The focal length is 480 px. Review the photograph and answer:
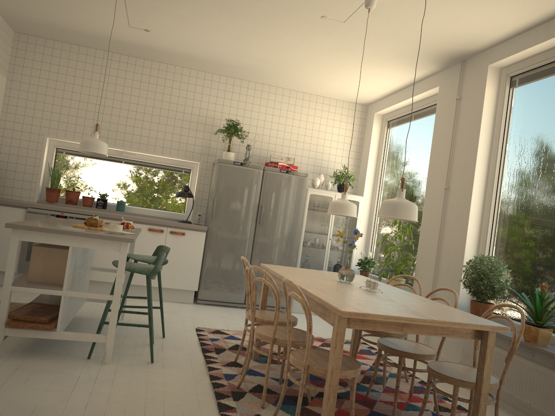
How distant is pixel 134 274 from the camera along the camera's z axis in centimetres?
548

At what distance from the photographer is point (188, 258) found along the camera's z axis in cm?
562

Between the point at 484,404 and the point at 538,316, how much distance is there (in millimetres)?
1138

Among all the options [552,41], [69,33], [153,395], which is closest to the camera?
[153,395]

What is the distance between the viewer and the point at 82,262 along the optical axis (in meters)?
3.82

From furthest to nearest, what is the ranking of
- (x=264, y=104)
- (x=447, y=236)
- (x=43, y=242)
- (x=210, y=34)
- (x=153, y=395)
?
(x=264, y=104) > (x=210, y=34) > (x=447, y=236) > (x=43, y=242) > (x=153, y=395)

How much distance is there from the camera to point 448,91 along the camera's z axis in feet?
15.9

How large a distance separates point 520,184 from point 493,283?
34.3 inches

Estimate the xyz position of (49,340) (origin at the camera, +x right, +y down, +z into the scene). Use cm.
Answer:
(-170, 101, 358)

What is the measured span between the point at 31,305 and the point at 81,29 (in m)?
3.23

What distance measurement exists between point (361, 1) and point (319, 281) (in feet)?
7.21

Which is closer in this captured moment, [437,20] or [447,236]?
[437,20]

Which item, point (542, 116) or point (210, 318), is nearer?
point (542, 116)

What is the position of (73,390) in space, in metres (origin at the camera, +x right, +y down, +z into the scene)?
(-1.16, 1.06, 2.73)

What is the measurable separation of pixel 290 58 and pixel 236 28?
836 mm

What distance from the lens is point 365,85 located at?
5863 mm

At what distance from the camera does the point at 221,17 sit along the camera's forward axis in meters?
4.41

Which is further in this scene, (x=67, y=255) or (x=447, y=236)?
(x=447, y=236)

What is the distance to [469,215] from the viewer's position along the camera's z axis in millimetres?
4227

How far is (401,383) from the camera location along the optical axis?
370 cm

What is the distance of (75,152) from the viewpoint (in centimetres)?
601

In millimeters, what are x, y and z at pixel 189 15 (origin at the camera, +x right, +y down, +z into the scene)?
(-818, -1762, 4489)

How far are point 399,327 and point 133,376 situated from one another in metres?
1.76
